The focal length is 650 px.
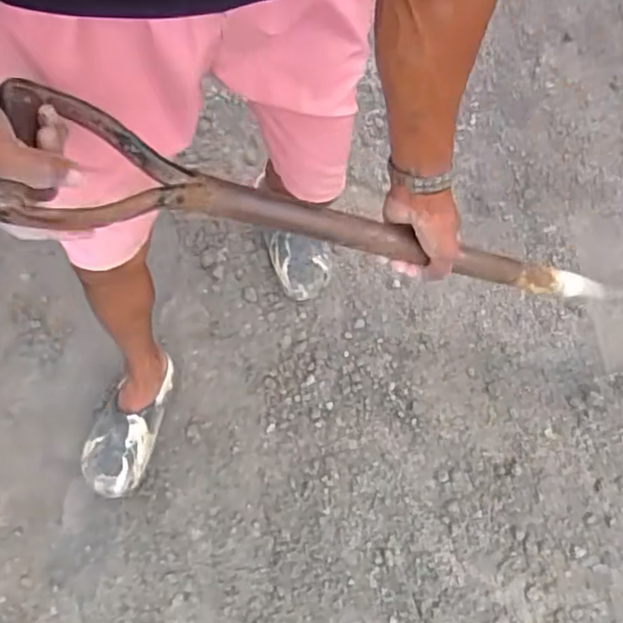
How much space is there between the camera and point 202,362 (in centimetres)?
126.7

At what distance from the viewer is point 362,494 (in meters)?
1.20

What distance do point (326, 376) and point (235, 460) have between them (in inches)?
9.15

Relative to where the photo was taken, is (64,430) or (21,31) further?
(64,430)

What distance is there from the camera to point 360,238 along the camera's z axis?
650mm

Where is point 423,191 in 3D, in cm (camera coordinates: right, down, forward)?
(10.8, -11.7, 62.1)

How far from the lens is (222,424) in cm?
122.8

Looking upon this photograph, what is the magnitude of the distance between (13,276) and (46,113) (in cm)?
89.8

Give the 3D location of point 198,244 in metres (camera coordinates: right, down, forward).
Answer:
(-0.230, -0.138, 1.326)

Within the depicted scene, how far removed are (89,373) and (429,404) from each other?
0.66m

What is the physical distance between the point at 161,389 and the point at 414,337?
0.50m

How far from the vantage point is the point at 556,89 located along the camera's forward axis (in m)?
1.42

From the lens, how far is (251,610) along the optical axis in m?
1.14

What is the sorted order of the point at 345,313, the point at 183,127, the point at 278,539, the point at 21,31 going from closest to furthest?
the point at 21,31 → the point at 183,127 → the point at 278,539 → the point at 345,313

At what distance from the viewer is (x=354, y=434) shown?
1.23 metres

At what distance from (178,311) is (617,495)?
91.5cm

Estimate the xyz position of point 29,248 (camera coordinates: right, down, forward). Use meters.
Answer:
(-0.566, -0.127, 1.306)

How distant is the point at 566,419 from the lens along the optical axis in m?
1.25

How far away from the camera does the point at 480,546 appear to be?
1.19 m

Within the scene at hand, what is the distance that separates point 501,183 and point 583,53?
37.9 cm

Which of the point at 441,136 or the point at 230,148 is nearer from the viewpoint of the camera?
the point at 441,136

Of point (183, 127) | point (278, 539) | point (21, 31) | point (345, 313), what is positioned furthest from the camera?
point (345, 313)
